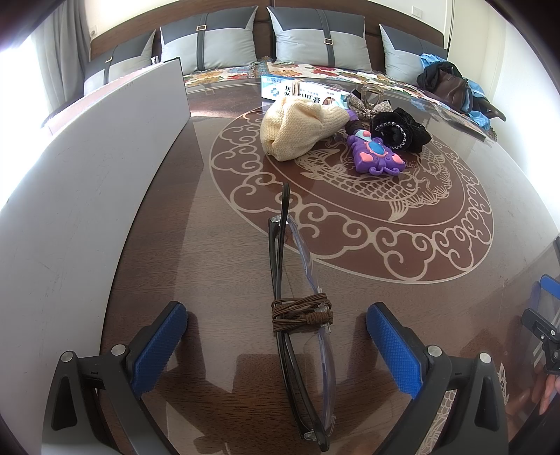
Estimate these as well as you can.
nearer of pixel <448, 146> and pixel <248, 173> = pixel <248, 173>
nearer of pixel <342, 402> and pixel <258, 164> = pixel <342, 402>
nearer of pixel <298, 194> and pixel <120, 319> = pixel <120, 319>
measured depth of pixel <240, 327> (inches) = 4.3
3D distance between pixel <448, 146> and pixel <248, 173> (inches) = 13.2
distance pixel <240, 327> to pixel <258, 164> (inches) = 5.6
